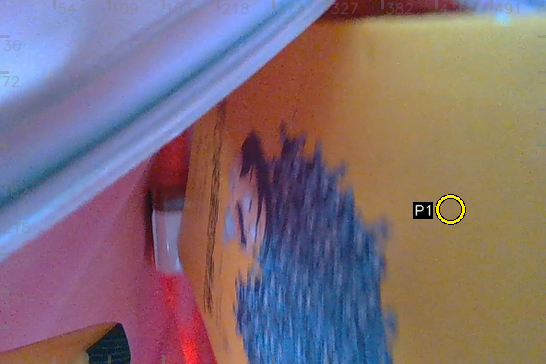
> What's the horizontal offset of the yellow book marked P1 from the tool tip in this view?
Right by 3.3 centimeters
